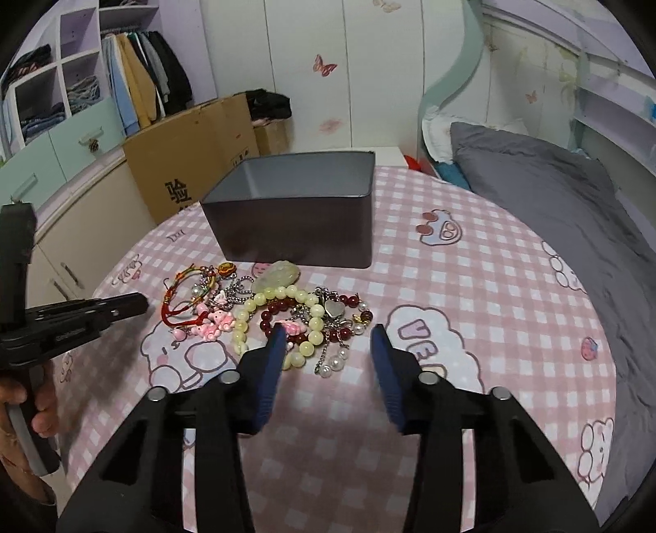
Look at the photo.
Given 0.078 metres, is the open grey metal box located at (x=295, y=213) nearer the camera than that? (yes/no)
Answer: no
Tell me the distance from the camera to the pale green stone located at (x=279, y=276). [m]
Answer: In camera coordinates, the pale green stone located at (x=279, y=276) has a depth of 0.20 metres.
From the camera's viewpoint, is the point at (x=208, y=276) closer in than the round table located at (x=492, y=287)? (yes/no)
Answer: no
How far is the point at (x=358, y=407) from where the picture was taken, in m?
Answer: From the look of it, the point at (x=358, y=407) is 0.13 metres from the camera.
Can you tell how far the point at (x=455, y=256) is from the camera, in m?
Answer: The depth of the point at (x=455, y=256) is 0.21 metres.
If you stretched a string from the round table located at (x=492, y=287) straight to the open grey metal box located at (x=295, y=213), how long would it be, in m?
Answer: The direct distance between the round table located at (x=492, y=287) and the open grey metal box located at (x=295, y=213) works out to 0.17 metres.
